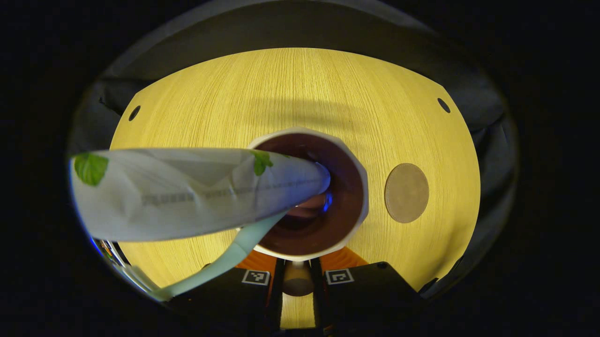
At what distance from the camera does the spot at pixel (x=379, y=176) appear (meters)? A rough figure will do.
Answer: It's about 0.22 meters away.
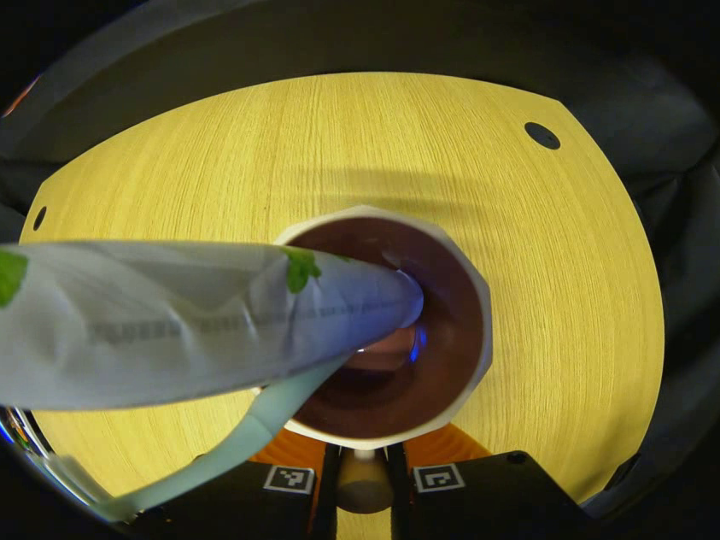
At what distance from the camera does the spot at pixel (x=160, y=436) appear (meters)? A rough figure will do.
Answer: It's about 0.14 meters away.
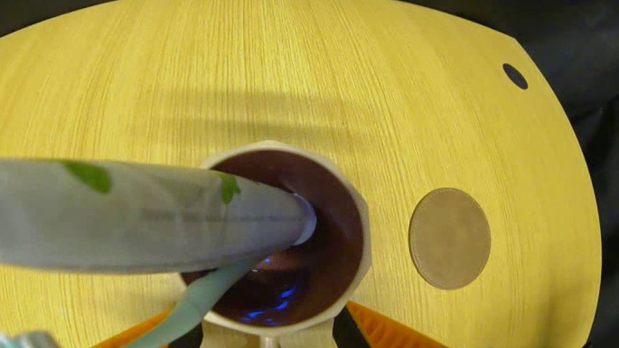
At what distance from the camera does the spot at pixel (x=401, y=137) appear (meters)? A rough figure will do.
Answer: It's about 0.25 meters away.
